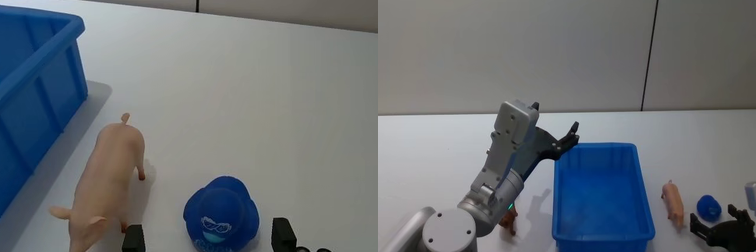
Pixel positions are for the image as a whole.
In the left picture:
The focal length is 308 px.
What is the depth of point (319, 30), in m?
0.419
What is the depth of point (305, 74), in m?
0.342
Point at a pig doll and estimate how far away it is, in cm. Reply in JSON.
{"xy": [103, 187], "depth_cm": 16.8}
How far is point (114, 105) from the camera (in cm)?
28.8
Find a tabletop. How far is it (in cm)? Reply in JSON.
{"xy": [324, 98], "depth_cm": 31.1}
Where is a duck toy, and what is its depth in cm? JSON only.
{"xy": [219, 219], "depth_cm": 16.4}
